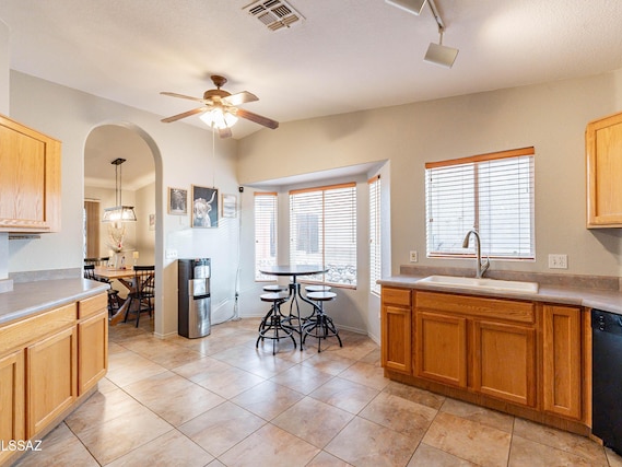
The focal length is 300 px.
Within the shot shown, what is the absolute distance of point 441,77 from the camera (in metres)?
2.68

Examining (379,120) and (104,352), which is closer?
(104,352)

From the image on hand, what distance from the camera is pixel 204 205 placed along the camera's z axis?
14.2 ft

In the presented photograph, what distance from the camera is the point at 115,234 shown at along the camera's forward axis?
19.5ft

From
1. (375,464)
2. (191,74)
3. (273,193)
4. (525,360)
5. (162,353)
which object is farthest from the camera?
(273,193)

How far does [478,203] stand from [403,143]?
957mm

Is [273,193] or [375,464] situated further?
[273,193]

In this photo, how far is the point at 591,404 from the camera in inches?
79.2

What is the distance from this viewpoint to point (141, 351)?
134 inches

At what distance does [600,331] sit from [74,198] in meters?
4.45

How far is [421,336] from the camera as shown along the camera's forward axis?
2654 mm

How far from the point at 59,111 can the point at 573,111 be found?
4670mm

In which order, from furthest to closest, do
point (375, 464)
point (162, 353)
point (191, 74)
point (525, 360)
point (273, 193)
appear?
point (273, 193) > point (162, 353) > point (191, 74) > point (525, 360) > point (375, 464)

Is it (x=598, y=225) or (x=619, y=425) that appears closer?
(x=619, y=425)

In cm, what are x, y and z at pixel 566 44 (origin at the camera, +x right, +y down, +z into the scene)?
(175, -130, 217)

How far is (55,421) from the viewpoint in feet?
6.43

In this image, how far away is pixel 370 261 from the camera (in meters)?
4.08

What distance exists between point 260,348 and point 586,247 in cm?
325

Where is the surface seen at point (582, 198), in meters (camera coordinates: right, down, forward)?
(2.17, -0.28, 2.54)

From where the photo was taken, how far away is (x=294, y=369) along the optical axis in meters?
3.03

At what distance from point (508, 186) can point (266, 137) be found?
3.12 meters

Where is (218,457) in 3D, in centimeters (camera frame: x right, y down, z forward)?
(-56, 134, 177)

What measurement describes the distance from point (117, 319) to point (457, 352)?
4.78 m
